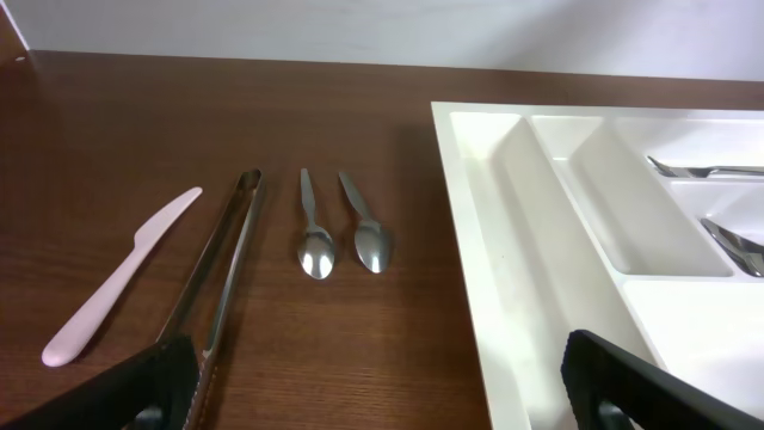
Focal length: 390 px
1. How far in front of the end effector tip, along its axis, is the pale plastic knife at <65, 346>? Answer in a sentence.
Along the tool axis, the pale plastic knife at <65, 346> sits beyond the tool tip by 105 mm.
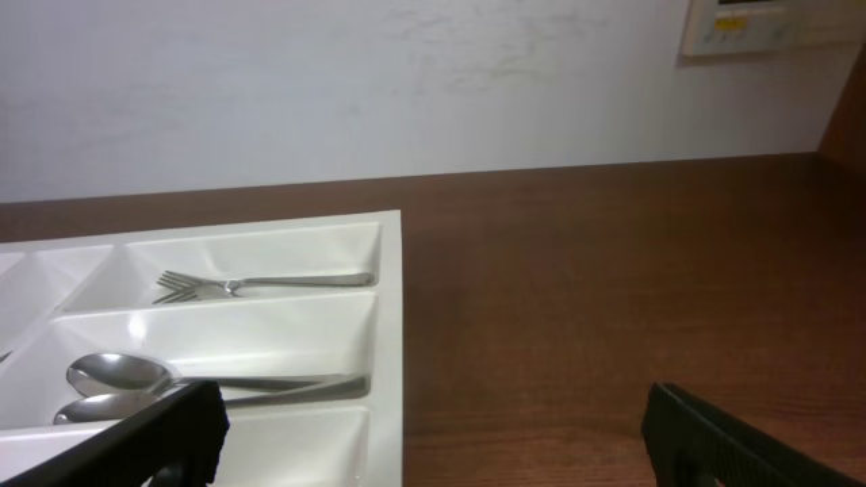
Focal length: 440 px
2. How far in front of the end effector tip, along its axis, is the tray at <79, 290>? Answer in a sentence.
Along the tool axis, the tray at <79, 290> sits beyond the tool tip by 234 mm.
